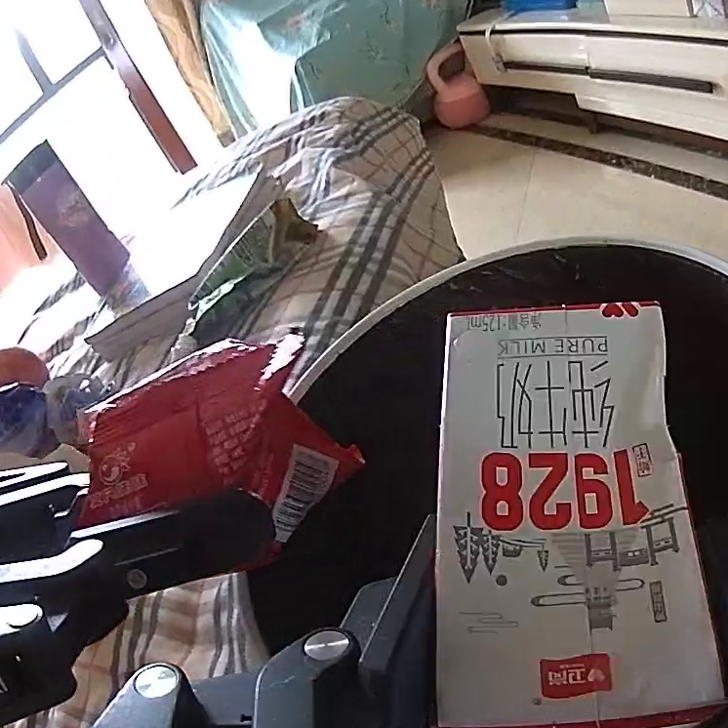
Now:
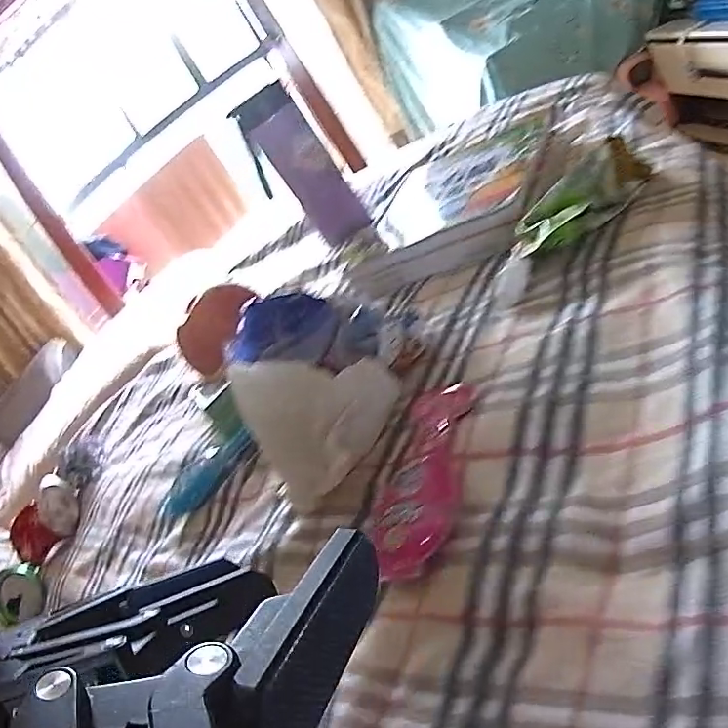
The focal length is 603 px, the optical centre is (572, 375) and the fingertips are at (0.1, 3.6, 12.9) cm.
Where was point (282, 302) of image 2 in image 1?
[4, 397]
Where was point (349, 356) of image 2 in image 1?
[62, 436]
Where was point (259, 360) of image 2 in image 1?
out of view
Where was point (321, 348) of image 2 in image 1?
[36, 435]
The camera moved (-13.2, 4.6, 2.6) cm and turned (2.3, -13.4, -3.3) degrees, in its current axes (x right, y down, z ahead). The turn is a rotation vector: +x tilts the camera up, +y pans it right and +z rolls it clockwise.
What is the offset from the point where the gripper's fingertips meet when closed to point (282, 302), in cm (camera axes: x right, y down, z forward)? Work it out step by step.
In image 1: (4, 397)
Lens distortion: large, but it mostly cancels out here
Without the rotation = (4, 397) rotated by (-2.3, 13.4, 3.3) degrees = (224, 392)
Parallax in y = 392 − 302 = 90 px
Pixels from centre = 392 − 375 = 17 px
Depth = (focal length × move down − pixels from centre × move ahead) / parallax = (603 × 4.6 − 17 × 2.6) / 90 = (2773.8 − 44.2) / 90 = 2729.6 / 90 = 30.3 cm
Right of the camera ≈ -16.0 cm
Down from the camera ≈ -4.1 cm
Offset = (right, down, depth) − fingertips = (-16.0, -4.1, 30.3) − (0.1, 3.6, 12.9) = (-16.1, -7.7, 17.4) cm
Between the fingers? no
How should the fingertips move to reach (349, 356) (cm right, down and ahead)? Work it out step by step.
In image 1: (62, 436)
Lens distortion: too large to triangulate
Depth ≈ 31.2 cm
Right of the camera ≈ -12.1 cm
Down from the camera ≈ -1.0 cm
Offset = (right, down, depth) − fingertips = (-12.1, -1.0, 31.2) − (0.1, 3.6, 12.9) = (-12.2, -4.6, 18.3) cm
Between the fingers? no
